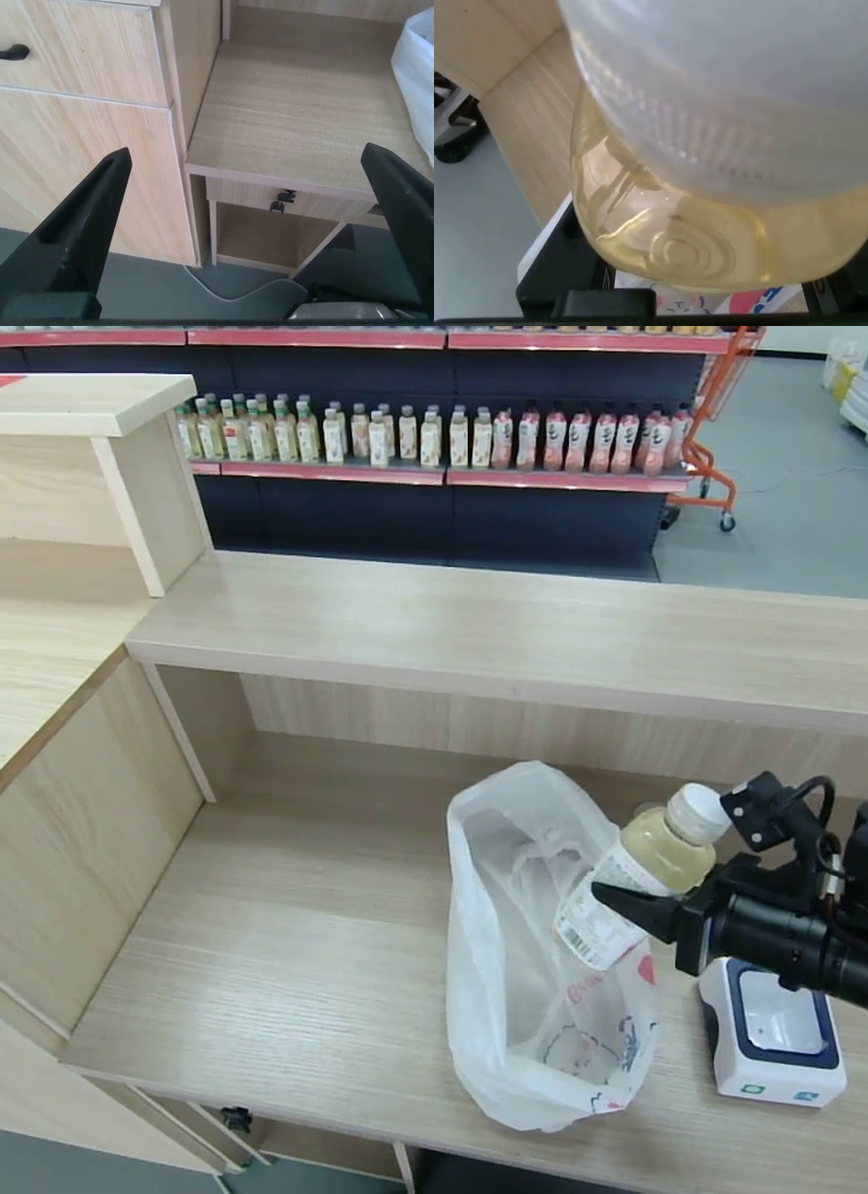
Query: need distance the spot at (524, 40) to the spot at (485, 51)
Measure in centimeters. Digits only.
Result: 6.3
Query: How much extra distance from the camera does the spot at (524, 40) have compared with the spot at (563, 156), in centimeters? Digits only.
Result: 12.0
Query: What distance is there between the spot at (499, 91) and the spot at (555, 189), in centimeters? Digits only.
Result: 26.1
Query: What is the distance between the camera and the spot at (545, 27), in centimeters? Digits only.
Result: 52.1
